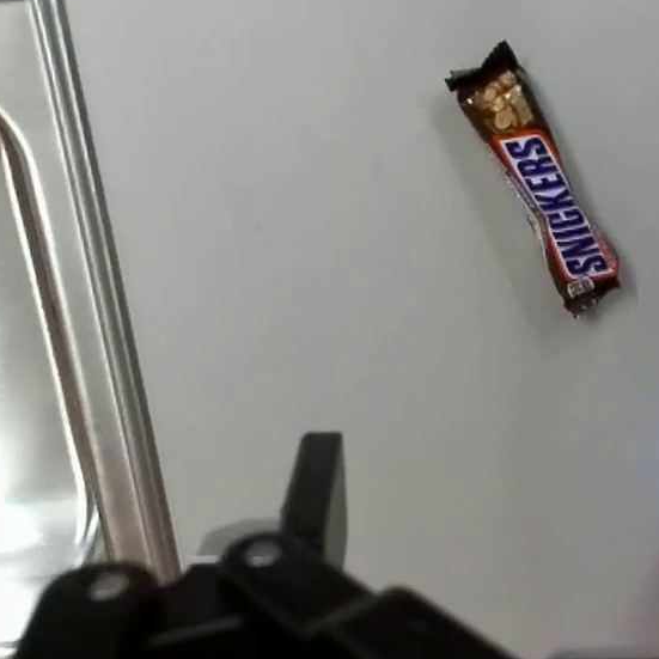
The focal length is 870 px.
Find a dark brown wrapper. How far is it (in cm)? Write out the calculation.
Pixel: (488, 87)
Edge pixels: (479, 66), (602, 296)
Span in pixels = √((602 − 479)² + (296 − 66)²) = 261 px
Physical span ≈ 12.2 cm
Distance from the camera = focal length × physical span ÷ span in pixels = 870 × 12.2 ÷ 261 = 40.7 cm
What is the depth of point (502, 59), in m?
0.390
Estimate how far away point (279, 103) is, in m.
0.404
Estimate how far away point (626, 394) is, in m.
0.465
